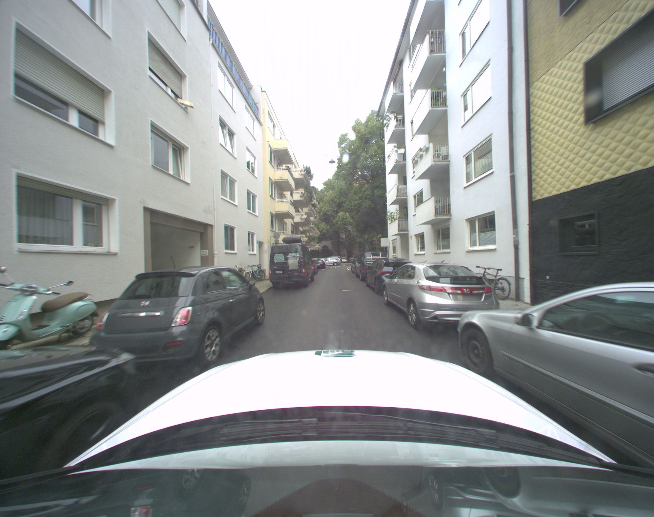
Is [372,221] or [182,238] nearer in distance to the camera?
[182,238]

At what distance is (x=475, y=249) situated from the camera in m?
9.87

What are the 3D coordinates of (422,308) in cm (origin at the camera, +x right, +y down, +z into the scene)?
(187, 106, 505)

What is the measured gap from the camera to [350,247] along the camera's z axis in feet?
196

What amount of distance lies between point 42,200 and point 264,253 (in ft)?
45.4

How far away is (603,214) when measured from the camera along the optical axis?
16.9 ft

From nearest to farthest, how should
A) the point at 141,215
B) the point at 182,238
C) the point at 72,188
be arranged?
the point at 72,188
the point at 141,215
the point at 182,238

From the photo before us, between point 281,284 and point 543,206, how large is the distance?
37.8ft

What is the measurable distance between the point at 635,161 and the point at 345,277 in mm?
15029

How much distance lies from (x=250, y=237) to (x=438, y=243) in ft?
39.1

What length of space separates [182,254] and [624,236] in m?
14.2

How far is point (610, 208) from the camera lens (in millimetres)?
5063

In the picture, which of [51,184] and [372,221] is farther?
[372,221]

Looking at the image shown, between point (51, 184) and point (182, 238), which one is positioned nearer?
point (51, 184)

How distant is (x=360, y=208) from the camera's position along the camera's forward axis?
1170 inches

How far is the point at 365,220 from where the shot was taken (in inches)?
1285

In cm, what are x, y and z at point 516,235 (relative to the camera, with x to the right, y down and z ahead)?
(571, -64, 756)

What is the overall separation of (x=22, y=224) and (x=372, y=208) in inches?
1281

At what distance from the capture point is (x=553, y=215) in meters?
6.35

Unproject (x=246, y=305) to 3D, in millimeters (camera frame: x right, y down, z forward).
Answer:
(-1738, 978, 5018)

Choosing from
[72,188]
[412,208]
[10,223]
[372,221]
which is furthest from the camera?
[372,221]

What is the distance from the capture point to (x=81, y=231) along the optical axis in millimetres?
5833

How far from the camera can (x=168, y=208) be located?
27.8 ft
